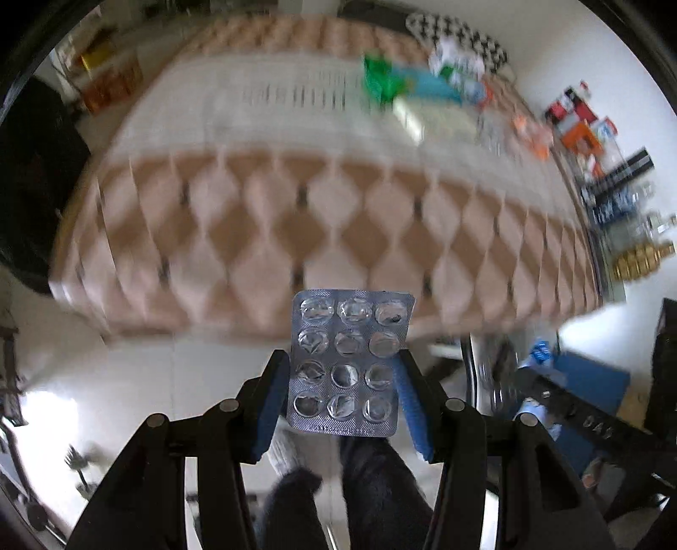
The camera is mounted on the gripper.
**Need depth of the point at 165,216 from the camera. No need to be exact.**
about 8 inches

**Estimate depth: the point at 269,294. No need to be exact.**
about 9 inches

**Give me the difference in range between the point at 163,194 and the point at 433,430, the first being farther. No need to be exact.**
about 6 inches

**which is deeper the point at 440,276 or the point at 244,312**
the point at 440,276

